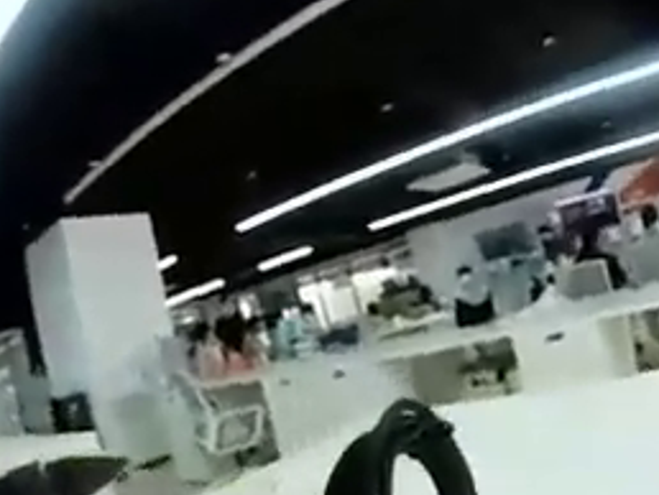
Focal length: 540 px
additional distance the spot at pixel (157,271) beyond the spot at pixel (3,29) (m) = 2.83
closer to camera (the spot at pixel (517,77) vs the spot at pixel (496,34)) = spot at pixel (496,34)
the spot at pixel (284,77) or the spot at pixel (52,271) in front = spot at pixel (284,77)
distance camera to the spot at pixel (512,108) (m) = 4.26
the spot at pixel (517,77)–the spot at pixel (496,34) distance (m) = 0.65
